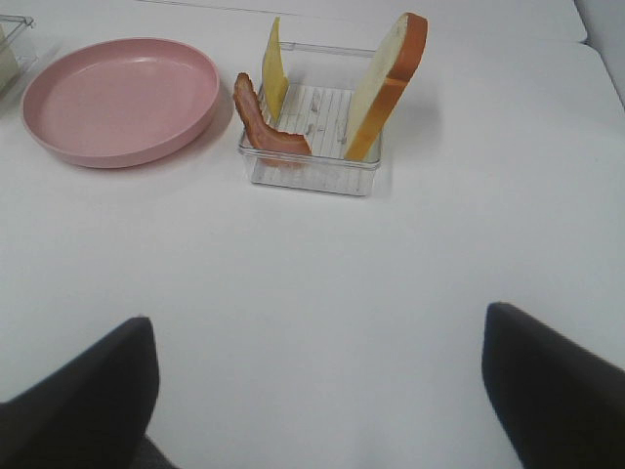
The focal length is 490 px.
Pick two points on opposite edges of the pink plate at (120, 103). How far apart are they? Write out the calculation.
Physical size ≈ 19.8 cm
Edge pixels: (25, 122), (219, 83)
Apparent size = sqrt((219 - 25)^2 + (122 - 83)^2) = 198 px
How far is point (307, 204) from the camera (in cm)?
46.7
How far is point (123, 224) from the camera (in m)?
0.448
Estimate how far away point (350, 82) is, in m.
0.580
